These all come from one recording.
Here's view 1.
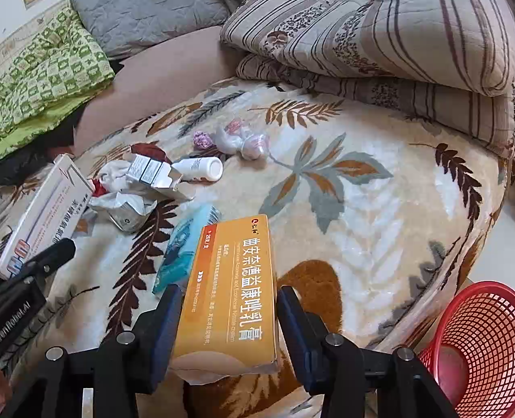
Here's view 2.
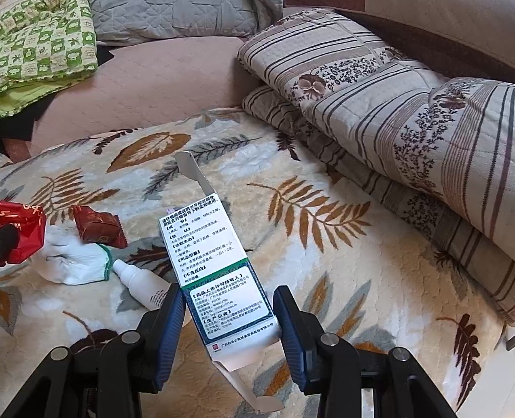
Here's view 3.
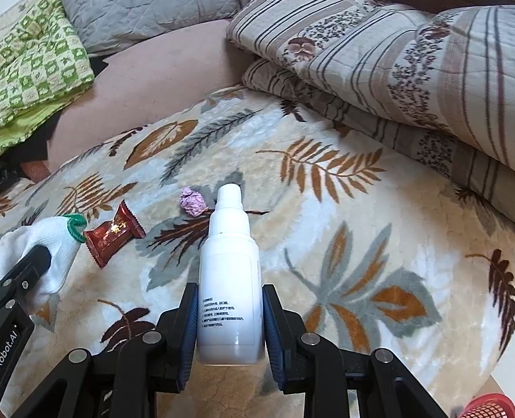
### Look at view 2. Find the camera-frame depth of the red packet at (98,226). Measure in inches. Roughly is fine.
9 in

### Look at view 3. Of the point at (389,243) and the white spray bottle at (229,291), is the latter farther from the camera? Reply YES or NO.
NO

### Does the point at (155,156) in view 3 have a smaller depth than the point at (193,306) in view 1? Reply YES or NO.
NO

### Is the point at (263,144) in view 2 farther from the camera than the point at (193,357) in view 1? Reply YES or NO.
YES

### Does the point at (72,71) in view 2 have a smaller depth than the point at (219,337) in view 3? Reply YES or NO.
NO

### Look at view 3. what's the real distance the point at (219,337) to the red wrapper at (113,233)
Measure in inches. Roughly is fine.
9 in

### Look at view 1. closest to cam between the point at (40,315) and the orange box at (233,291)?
the orange box at (233,291)

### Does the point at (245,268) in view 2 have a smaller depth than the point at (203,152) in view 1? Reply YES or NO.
YES

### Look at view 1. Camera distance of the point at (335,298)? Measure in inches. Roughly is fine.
7 in

